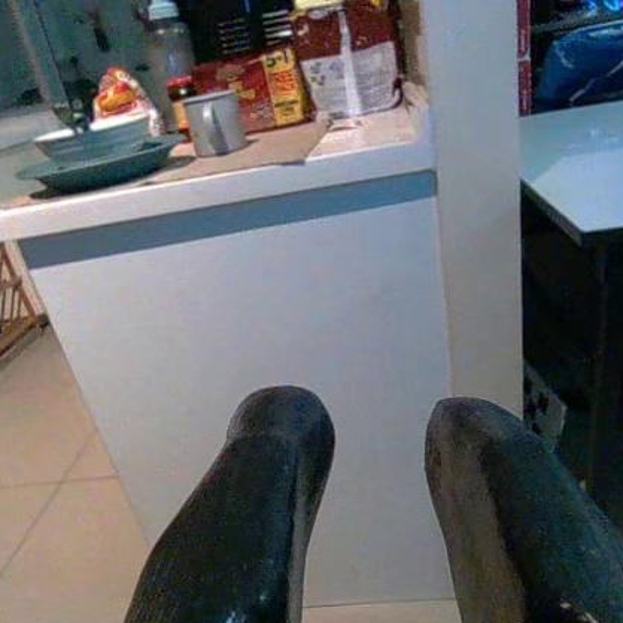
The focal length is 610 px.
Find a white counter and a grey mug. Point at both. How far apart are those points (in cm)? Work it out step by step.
White counter: pixel (249, 298), depth ≈ 79.5 cm
Grey mug: pixel (213, 122), depth ≈ 82.1 cm
Offset across the image ≈ 24.8 cm
Depth offset = 82.1 - 79.5 = 2.6 cm
Total distance = sqrt(offset across the image^2 + depth offset^2) = sqrt(24.8^2 + 2.6^2) = 24.9 cm
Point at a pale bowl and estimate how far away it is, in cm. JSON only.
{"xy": [91, 137], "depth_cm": 75.8}
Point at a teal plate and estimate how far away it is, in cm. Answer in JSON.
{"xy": [100, 166], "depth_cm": 76.1}
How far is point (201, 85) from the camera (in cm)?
99.7
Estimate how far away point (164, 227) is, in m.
0.754
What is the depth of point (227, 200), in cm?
71.9
